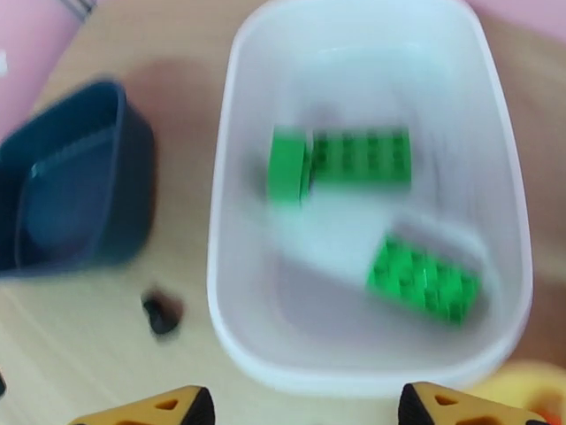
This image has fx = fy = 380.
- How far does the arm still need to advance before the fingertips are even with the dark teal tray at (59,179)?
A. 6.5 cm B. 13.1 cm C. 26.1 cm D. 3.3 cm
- C. 26.1 cm
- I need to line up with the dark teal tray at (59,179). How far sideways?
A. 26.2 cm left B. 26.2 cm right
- A. 26.2 cm left
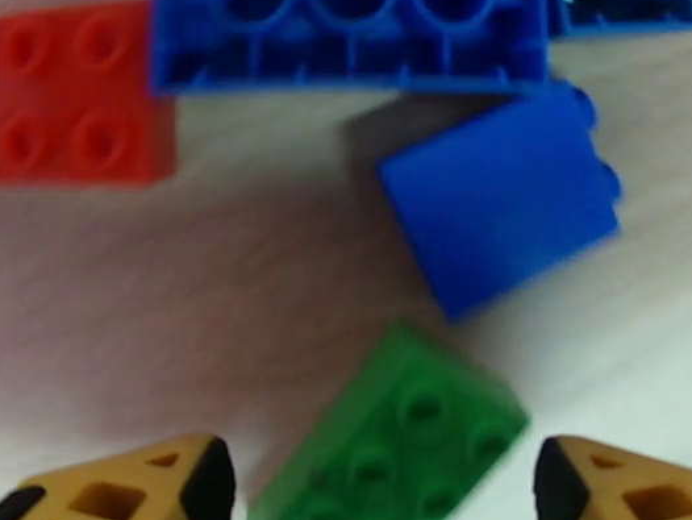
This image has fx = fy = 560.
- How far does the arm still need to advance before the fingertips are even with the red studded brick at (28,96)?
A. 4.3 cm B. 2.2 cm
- B. 2.2 cm
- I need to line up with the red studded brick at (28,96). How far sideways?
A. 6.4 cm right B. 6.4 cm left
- B. 6.4 cm left
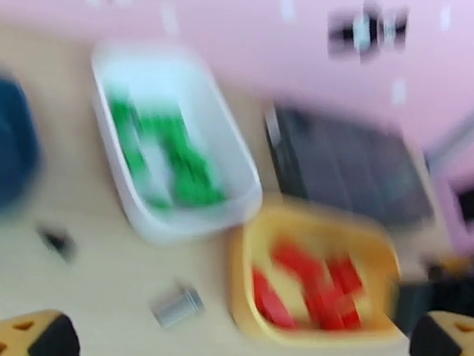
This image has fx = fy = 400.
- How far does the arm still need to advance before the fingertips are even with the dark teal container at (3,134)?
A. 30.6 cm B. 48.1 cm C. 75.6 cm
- A. 30.6 cm
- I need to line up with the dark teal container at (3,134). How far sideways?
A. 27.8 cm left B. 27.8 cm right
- A. 27.8 cm left
